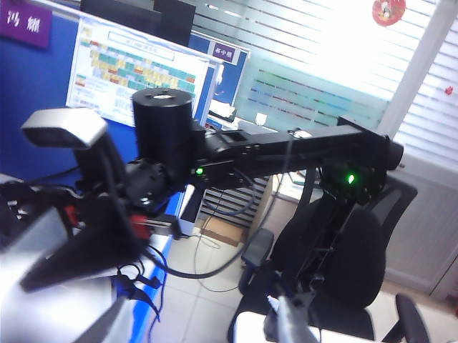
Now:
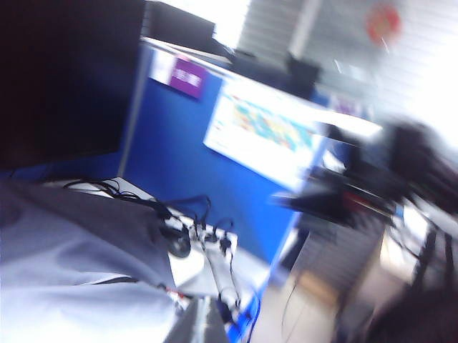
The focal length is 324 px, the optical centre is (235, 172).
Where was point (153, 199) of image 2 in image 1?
[15, 181]
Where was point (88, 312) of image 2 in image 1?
out of view
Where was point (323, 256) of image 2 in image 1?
[223, 202]
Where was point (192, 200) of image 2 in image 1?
[67, 172]
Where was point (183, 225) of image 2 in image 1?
hidden
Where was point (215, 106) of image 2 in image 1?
[71, 57]
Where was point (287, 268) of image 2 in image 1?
[190, 221]
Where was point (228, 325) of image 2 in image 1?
[134, 301]
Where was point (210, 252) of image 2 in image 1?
hidden
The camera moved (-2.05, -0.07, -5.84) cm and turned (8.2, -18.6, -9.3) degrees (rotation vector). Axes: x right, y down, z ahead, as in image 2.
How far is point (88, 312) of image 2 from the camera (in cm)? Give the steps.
In image 1: out of view, so can't triangulate
Estimated depth ≈ 40.1 cm
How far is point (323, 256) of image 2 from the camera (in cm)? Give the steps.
In image 1: (223, 202)
Lens distortion: small
Without the rotation = (223, 202) rotated by (-8.2, 18.6, 9.3) degrees = (322, 259)
Disparity in y = 259 - 256 = 3 px, too small to triangulate
Estimated depth ≈ 217.3 cm
